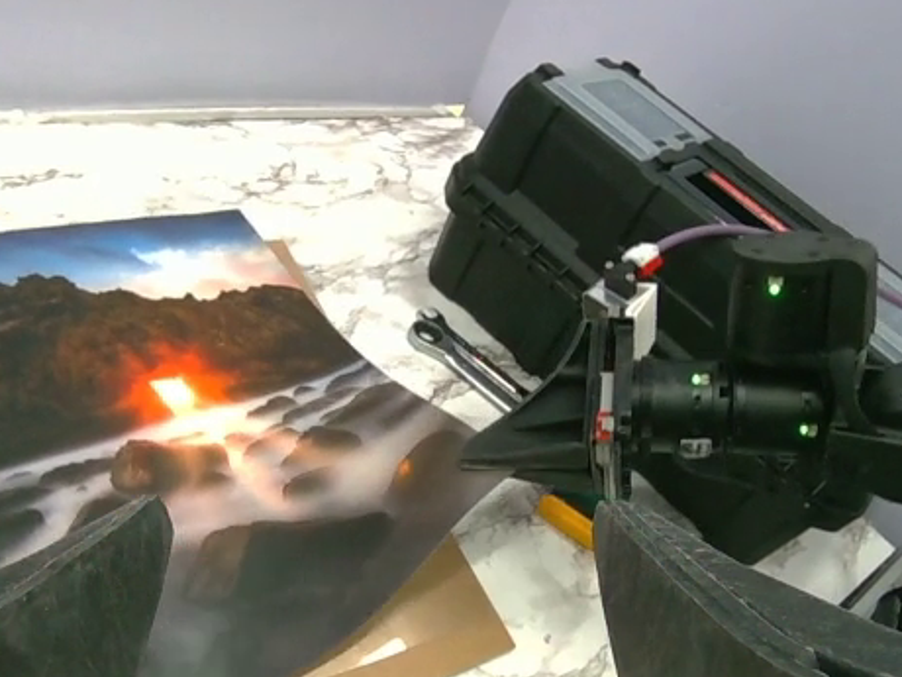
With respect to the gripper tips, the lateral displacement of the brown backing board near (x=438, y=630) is 1.9cm right.
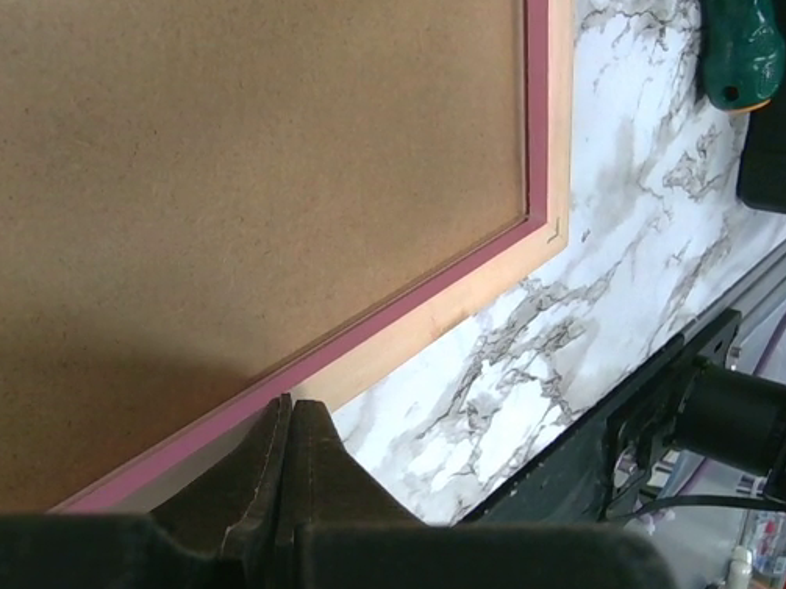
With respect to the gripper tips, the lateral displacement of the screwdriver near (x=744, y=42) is 20.6cm right.
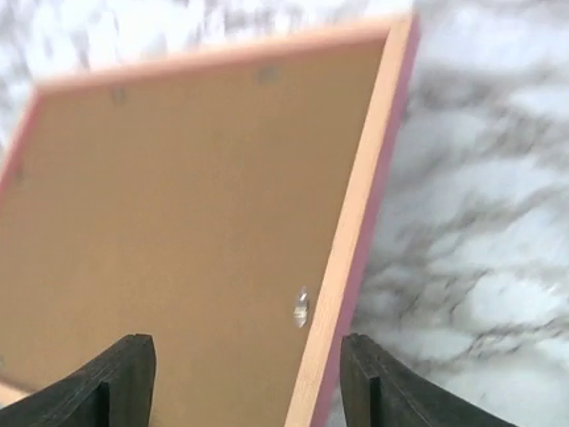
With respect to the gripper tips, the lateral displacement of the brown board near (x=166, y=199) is 7.5cm left.
